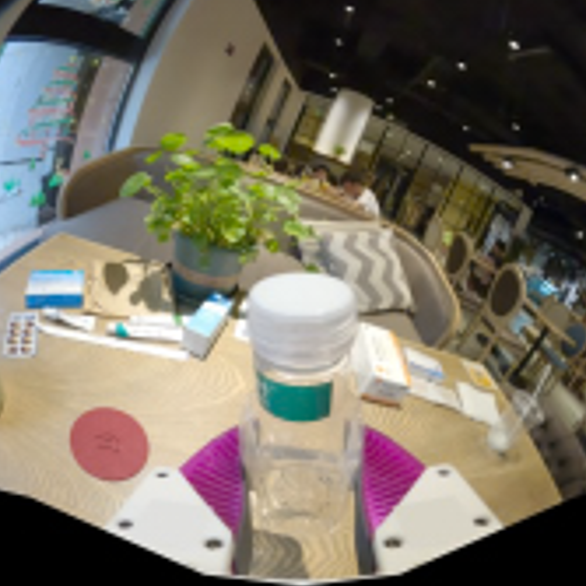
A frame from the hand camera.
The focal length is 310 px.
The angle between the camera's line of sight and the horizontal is 25 deg.
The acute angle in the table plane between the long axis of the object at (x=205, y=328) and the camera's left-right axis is 79 deg.
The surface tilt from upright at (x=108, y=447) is 90 deg.
